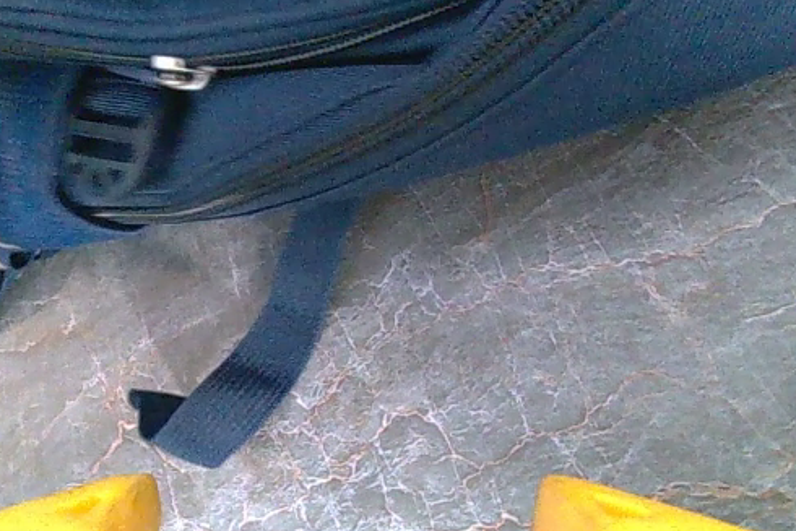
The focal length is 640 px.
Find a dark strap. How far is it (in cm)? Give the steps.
Location: (203, 427)
Endpoints: (160, 445), (342, 255)
Apparent span = √((342 - 160)² + (445 - 255)²) = 263 px
Real span ≈ 9.3 cm
Distance from the camera = focal length · real span / apparent span = 640 · 9.3 / 263 = 22.6 cm
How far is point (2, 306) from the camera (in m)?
0.356
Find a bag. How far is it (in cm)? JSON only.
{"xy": [211, 49], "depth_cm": 15.4}
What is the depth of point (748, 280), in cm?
14.0
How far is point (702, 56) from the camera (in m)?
0.128
